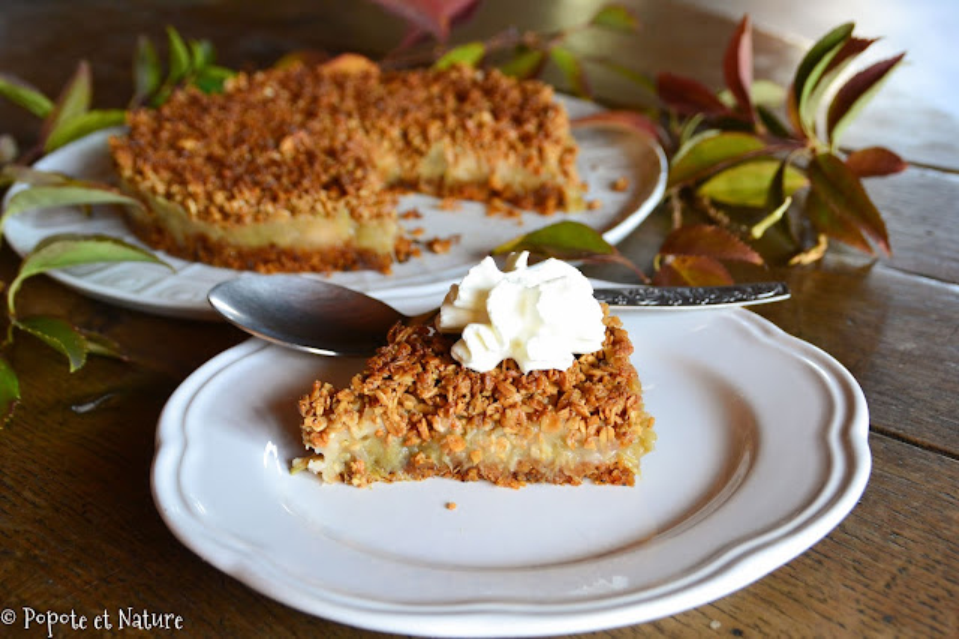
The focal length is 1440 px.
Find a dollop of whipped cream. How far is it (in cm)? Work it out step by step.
Position in the image: (522, 315)
Edges: (439, 315), (601, 314)
Size in the image = √((601 - 439)² + (315 - 314)²) = 162 px
Actual size ≈ 4.9 cm
Distance from the camera = focal length · actual size / size in the image = 1440 · 4.9 / 162 = 43.6 cm
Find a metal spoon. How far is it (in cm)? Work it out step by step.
Position in the image: (369, 315)
Edges: (225, 315), (787, 293)
Size in the image = √((787 - 225)² + (315 - 293)²) = 562 px
Actual size ≈ 18.9 cm
Distance from the camera = focal length · actual size / size in the image = 1440 · 18.9 / 562 = 48.4 cm
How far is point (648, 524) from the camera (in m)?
0.42
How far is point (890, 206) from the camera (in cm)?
59.2
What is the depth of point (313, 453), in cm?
44.1
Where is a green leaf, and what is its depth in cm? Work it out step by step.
Position in the image: (75, 257)
Edges: (20, 267), (149, 251)
Size in the image = √((149 - 20)² + (267 - 251)²) = 130 px
Actual size ≈ 4.6 cm
Distance from the camera = focal length · actual size / size in the image = 1440 · 4.6 / 130 = 51.0 cm
